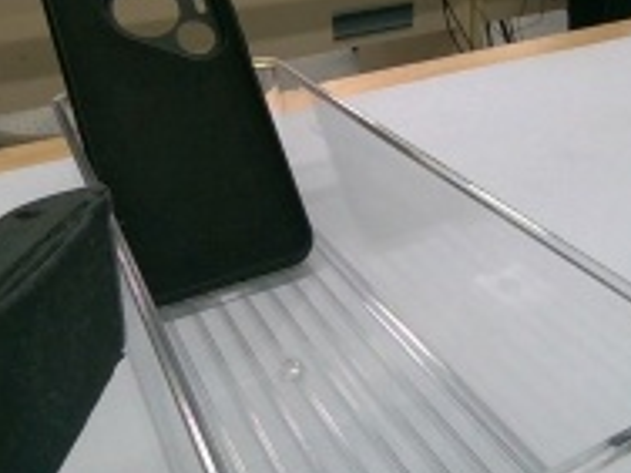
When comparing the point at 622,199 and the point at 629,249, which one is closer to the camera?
the point at 629,249

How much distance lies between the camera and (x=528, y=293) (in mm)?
192

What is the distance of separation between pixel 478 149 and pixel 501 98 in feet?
0.28

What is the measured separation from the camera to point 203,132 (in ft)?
1.03

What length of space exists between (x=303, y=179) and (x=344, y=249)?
0.06 m

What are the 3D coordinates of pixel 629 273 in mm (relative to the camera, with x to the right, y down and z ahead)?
(130, 15, 294)

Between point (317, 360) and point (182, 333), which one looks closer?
point (317, 360)

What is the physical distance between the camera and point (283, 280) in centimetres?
30.7

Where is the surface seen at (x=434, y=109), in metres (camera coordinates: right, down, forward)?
(0.079, -0.084, 0.469)

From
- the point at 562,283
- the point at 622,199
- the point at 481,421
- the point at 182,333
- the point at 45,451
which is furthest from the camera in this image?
the point at 622,199

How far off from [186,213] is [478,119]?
0.22 m

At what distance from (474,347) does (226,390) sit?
85 millimetres

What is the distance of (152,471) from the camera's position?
0.23 metres

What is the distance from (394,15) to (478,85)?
4.096 feet

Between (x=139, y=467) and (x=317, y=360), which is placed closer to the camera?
(x=139, y=467)

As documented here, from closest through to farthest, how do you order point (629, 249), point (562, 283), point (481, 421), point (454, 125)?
point (562, 283) → point (481, 421) → point (629, 249) → point (454, 125)

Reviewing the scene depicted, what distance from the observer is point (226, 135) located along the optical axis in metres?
0.32

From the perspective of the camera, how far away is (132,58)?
1.037 feet

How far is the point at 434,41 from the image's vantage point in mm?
1766

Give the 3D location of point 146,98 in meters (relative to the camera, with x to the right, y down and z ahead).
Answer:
(-0.071, -0.059, 0.313)

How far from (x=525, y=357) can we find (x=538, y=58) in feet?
1.30

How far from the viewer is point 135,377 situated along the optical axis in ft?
0.86

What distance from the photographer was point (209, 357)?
0.882 ft
